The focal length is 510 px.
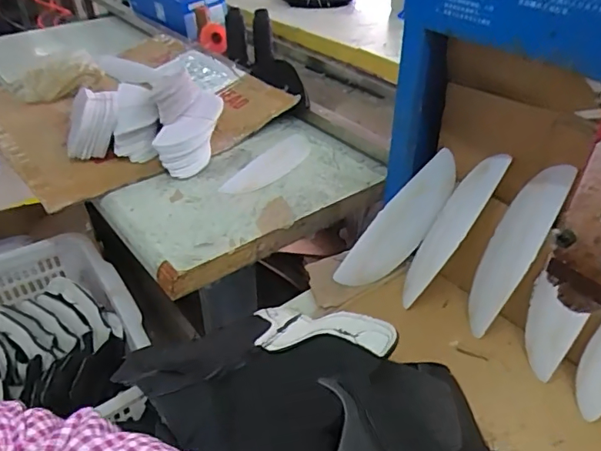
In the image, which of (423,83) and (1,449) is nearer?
(1,449)

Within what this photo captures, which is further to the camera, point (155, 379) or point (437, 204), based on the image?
point (437, 204)

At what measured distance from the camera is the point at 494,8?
0.472 metres

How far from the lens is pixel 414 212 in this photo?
2.238 feet

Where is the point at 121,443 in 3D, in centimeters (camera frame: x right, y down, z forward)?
(-10.2, 12.5, 29.4)

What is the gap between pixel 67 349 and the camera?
2.746ft

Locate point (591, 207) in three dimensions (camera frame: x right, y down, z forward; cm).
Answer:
(13.2, -0.8, 23.3)

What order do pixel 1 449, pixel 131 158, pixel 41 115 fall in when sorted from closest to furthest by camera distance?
pixel 1 449 → pixel 131 158 → pixel 41 115

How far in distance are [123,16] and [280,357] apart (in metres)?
1.504

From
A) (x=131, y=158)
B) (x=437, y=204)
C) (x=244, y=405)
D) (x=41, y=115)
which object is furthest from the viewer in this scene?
(x=41, y=115)

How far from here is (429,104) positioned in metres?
0.629

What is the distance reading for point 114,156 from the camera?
869mm

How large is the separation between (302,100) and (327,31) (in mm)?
532

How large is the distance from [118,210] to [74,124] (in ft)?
0.884

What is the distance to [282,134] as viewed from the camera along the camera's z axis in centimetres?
94.5

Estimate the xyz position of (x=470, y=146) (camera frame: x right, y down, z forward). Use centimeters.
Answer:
(21.1, -9.8, 63.5)

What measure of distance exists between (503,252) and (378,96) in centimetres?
52.5

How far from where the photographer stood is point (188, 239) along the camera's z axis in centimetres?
68.5

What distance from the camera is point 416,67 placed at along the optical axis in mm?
600

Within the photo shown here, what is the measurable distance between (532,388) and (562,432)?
0.180ft

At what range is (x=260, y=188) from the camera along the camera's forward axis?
2.633 feet

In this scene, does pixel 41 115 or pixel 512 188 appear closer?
pixel 512 188

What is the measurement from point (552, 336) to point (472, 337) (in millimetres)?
89
